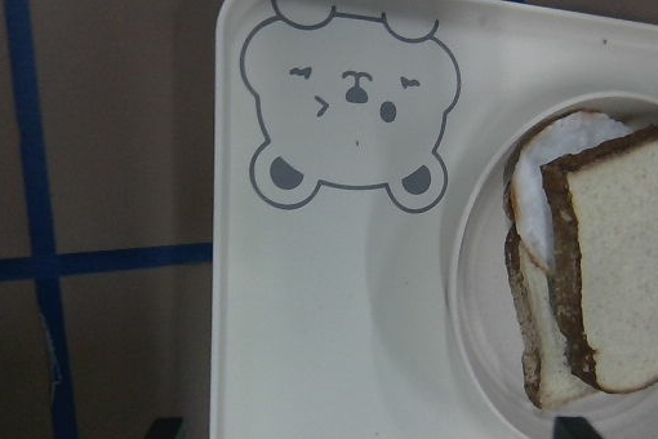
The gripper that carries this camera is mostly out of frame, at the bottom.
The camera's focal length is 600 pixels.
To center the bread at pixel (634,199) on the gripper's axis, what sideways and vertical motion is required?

Right by 14.0 centimeters and up by 5.1 centimeters

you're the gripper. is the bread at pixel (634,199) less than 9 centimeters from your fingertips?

No

